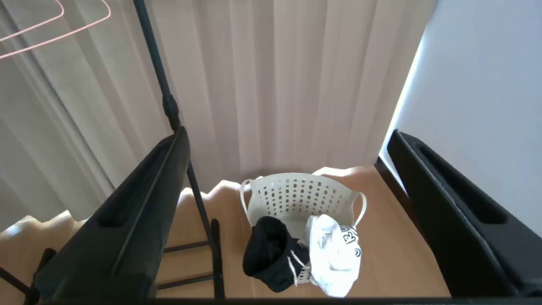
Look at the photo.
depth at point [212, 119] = 1.24 m.
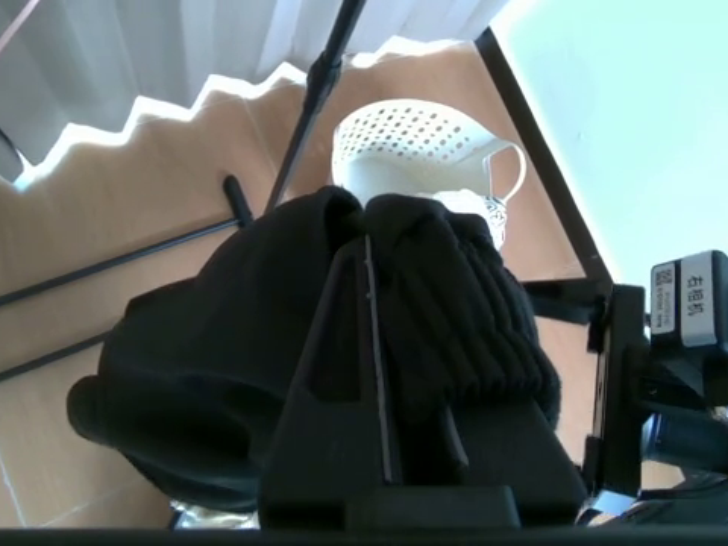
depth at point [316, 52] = 1.35 m.
